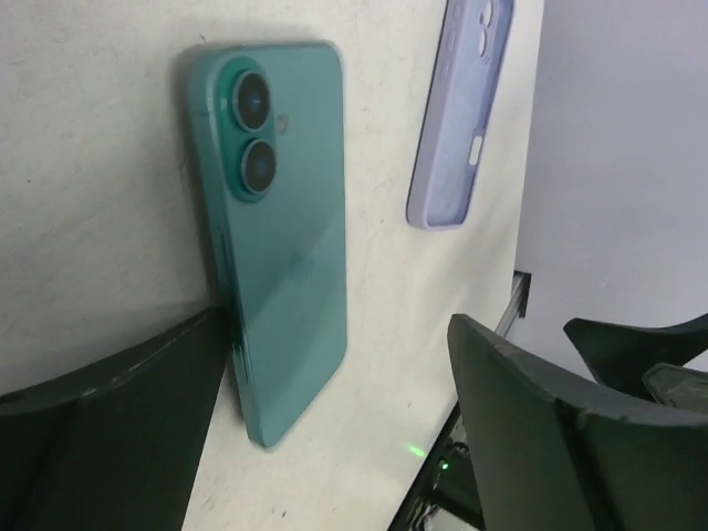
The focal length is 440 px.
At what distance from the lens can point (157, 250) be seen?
12.7 cm

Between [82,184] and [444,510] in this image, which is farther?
[444,510]

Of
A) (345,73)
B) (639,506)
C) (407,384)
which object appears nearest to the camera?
(639,506)

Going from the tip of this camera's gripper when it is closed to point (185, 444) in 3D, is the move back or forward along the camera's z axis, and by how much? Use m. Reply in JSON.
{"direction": "back", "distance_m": 0.036}

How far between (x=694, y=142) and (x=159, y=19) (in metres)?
0.48

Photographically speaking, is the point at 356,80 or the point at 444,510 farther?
the point at 444,510

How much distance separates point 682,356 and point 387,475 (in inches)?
9.10

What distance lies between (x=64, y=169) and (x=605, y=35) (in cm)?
45.8

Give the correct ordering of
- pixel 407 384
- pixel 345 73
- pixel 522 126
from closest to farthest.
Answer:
pixel 345 73 → pixel 407 384 → pixel 522 126

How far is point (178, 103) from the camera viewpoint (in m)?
0.12

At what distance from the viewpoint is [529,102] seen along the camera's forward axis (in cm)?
40.8

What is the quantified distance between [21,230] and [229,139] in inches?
2.05

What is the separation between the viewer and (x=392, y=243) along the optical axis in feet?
0.82

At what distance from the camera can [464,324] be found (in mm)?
133

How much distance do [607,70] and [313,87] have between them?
1.282 feet

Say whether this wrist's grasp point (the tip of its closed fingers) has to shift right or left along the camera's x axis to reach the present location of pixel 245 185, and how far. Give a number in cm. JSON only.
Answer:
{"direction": "left", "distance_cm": 2.4}

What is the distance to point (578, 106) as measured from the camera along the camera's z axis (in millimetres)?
441

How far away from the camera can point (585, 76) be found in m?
0.42

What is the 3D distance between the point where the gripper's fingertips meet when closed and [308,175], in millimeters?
51

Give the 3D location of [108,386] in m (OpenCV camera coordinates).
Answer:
(-0.046, 0.022, 0.081)

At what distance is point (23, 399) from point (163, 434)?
3.5 centimetres

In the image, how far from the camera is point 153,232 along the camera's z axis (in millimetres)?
124

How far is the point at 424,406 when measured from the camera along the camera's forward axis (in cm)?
39.3

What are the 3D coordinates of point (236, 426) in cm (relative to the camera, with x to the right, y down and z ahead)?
(-4.8, 6.4, 17.9)

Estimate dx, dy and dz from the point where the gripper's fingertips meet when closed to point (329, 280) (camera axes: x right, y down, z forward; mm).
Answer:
(-4, -13, 33)

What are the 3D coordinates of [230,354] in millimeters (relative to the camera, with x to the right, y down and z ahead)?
(-46, 32, 163)
